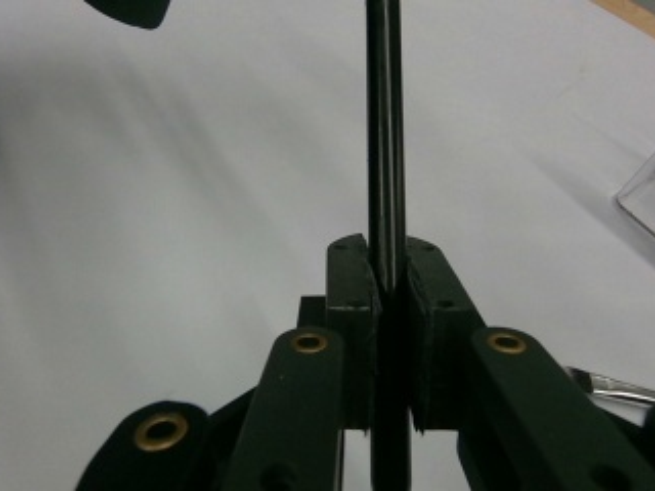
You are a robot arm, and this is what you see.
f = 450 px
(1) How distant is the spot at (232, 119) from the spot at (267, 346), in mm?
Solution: 138 millimeters.
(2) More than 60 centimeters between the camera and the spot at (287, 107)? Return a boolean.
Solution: False
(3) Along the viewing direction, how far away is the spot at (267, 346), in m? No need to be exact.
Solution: 0.18 meters.
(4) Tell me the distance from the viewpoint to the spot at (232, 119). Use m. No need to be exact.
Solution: 0.25 meters.
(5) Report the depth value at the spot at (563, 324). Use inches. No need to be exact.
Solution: 8 inches.
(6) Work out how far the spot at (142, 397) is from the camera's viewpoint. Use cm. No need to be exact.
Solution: 16 centimeters.
